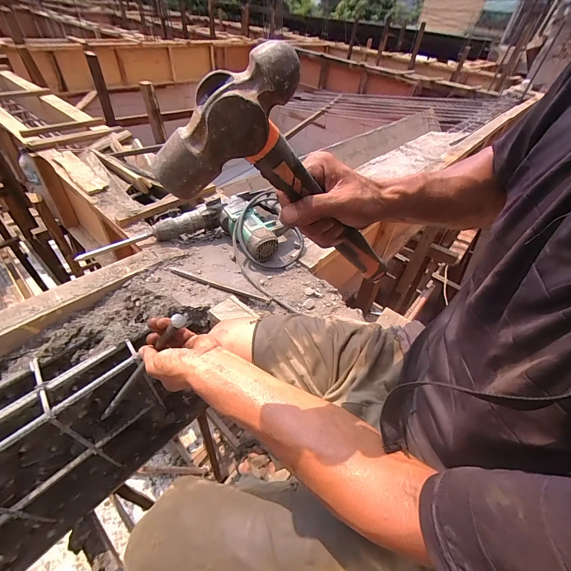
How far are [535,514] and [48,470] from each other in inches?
32.15

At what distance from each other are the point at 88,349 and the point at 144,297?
5.80 inches

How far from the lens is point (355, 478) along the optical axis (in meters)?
0.25

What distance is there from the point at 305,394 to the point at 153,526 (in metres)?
0.26

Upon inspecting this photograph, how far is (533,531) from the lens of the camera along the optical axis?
0.15 metres

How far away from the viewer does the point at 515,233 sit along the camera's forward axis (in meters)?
0.24

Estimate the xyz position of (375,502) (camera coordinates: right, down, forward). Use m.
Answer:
(0.074, 0.177, 0.239)

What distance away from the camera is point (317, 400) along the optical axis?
31.1 centimetres

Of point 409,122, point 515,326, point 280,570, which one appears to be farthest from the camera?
point 409,122

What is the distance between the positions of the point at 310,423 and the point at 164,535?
0.790ft

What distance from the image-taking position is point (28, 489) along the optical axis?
59.0cm

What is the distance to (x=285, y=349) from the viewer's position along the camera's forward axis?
0.47m

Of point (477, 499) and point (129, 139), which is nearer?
point (477, 499)

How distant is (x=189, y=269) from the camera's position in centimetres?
73.1

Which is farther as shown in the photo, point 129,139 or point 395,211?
point 129,139

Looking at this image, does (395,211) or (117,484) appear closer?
(395,211)

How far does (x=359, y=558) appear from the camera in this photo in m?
0.29

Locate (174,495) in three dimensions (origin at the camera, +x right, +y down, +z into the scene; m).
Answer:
(-0.142, 0.269, 0.376)

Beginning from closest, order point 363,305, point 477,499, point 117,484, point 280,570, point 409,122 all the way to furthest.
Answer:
point 477,499
point 280,570
point 117,484
point 363,305
point 409,122

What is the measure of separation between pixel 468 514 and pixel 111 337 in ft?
2.09

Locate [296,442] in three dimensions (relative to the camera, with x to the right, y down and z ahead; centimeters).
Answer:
(1.0, 14.9, 27.8)

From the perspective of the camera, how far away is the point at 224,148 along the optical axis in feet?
0.65

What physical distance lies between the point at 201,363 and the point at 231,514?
0.18 metres
